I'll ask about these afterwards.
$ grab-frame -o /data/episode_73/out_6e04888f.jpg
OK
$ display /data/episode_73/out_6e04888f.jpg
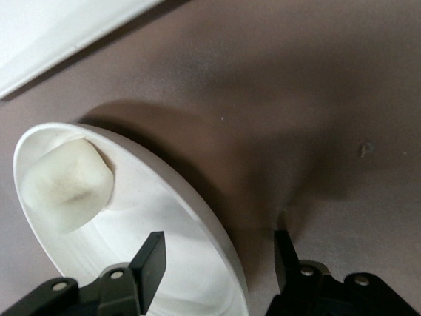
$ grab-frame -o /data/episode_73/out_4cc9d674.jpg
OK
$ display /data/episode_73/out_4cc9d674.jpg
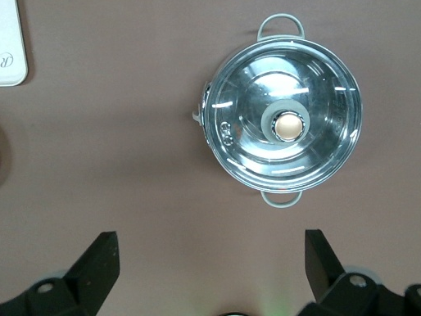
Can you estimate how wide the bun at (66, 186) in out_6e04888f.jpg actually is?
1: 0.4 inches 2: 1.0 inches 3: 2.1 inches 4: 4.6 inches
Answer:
3
